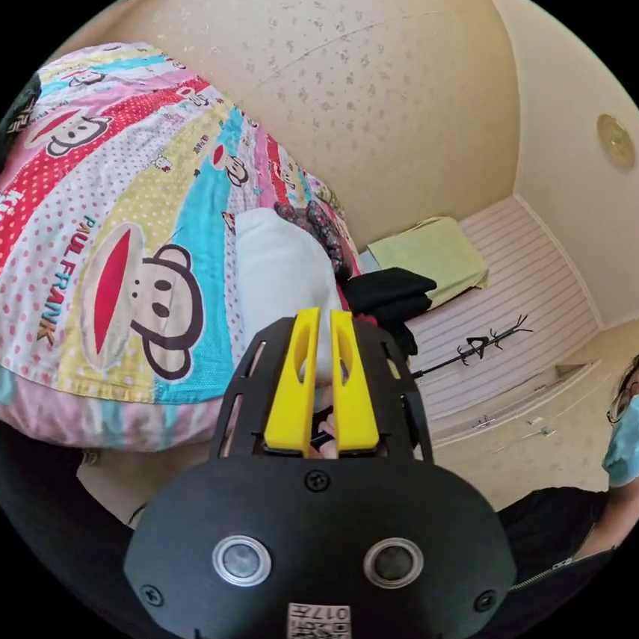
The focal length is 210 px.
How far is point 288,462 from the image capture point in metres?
0.051

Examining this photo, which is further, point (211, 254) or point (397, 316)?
point (397, 316)

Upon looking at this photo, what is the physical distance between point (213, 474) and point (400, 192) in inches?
81.92

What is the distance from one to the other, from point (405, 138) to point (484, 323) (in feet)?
5.799

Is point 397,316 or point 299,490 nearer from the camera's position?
point 299,490

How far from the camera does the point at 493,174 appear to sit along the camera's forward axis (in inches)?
55.05

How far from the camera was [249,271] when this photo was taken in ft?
1.175

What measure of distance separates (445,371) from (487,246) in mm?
1434

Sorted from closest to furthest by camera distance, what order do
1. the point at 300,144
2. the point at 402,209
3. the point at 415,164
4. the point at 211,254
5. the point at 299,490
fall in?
the point at 299,490 < the point at 211,254 < the point at 300,144 < the point at 415,164 < the point at 402,209

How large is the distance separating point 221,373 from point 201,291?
125 mm

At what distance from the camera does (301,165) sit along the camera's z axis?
125.7cm

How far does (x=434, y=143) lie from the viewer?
116.9 cm

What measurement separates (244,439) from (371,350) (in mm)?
64

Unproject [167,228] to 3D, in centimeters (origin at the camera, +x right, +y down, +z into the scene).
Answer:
(-24.4, -14.4, 26.7)

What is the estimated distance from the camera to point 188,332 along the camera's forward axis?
0.243 m

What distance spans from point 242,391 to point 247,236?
1.311 ft

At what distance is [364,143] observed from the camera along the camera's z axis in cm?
117.6

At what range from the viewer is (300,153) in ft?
3.869

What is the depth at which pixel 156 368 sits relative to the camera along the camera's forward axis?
190 millimetres

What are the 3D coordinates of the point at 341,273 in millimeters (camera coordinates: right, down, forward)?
(72, -149, 669)

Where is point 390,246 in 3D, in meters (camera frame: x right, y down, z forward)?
(0.727, -0.753, 2.021)

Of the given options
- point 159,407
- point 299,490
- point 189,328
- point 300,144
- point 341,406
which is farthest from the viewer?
point 300,144
